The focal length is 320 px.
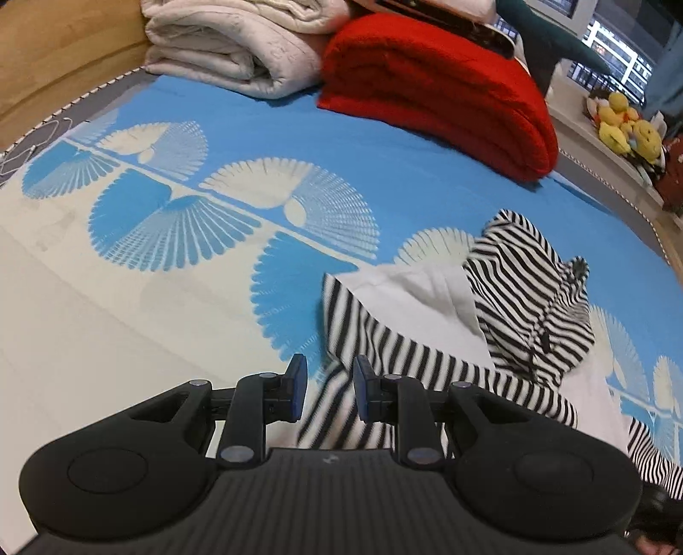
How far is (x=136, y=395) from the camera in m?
0.25

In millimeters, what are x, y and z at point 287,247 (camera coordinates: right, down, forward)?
(-58, -48, 389)

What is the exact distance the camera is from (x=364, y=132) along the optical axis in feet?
1.98

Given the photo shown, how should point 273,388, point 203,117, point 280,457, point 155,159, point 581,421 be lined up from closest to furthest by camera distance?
point 280,457
point 273,388
point 581,421
point 155,159
point 203,117

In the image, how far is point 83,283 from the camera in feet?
0.98

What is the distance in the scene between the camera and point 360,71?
565 mm

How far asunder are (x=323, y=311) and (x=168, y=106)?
60.4cm

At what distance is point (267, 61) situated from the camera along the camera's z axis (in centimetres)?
54.4

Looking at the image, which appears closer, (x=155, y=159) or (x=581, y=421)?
(x=581, y=421)

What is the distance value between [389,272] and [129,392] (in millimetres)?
322

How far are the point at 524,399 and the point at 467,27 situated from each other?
2.401 feet

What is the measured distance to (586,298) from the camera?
438mm

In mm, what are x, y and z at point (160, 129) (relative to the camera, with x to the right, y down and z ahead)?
(-342, -308, 504)

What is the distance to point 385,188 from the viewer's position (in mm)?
502

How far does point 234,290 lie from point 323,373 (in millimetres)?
134

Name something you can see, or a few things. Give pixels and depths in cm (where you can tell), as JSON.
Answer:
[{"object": "striped sleeve", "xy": [353, 351]}, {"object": "bed", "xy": [171, 265], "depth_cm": 34.2}]

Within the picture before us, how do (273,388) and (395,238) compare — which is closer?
(273,388)

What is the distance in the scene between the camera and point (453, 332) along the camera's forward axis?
35.3 cm
